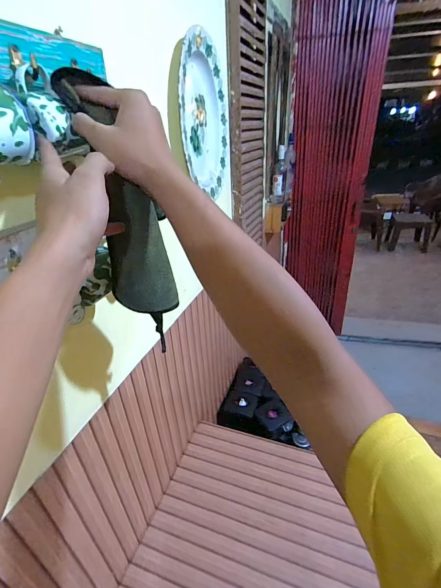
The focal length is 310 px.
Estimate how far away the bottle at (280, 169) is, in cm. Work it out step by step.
Edges: (281, 144), (277, 200)
Physical size ~ 29.4 cm
Size in the image = sqrt((281 - 277)**2 + (200 - 144)**2) = 56 px
Distance from the camera = focal length * physical size / size in the image = 310 * 29.4 / 56 = 162.8 cm
